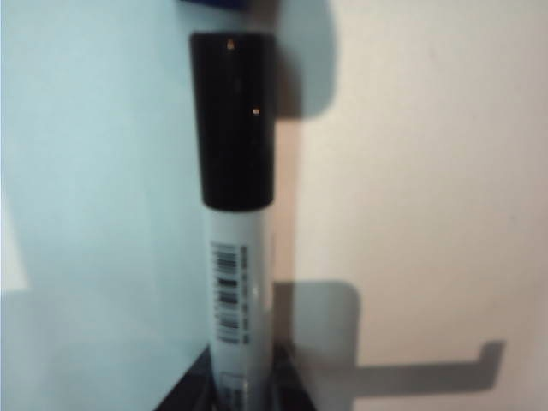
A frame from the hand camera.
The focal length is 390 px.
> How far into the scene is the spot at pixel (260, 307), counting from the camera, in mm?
I'd estimate 79mm.
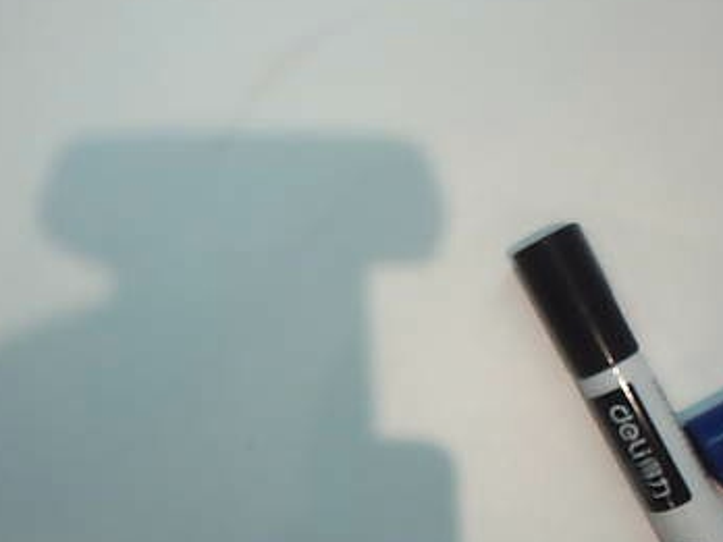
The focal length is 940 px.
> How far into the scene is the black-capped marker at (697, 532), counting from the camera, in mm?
I'd estimate 187mm.
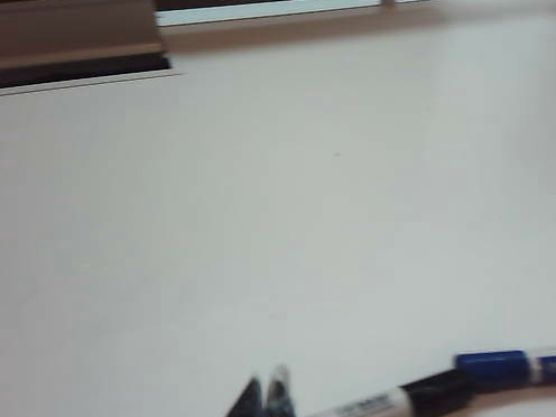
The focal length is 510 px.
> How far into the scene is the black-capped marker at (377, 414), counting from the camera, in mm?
I'd estimate 210mm.
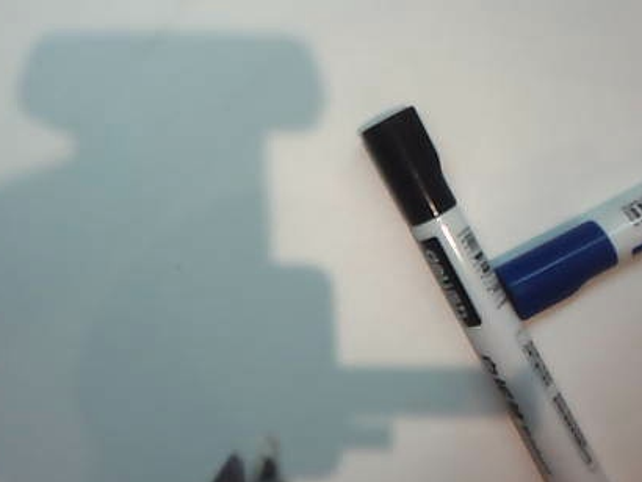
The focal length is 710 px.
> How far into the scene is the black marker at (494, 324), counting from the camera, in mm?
I'd estimate 198mm.
